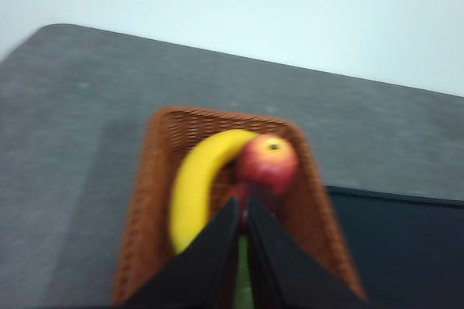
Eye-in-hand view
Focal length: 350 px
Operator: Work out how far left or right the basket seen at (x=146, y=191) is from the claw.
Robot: Maybe 8.9 cm left.
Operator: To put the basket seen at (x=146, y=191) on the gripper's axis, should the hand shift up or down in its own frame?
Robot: To aim directly at the basket seen at (x=146, y=191), the end effector must shift, in its own frame, down.
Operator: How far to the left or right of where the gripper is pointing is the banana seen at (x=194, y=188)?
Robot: Roughly 4.9 cm left for the banana seen at (x=194, y=188).
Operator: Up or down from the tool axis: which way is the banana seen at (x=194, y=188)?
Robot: To aim directly at the banana seen at (x=194, y=188), the end effector must shift, in its own frame, down.
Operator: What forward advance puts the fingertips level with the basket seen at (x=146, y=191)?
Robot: It's 17.7 cm.
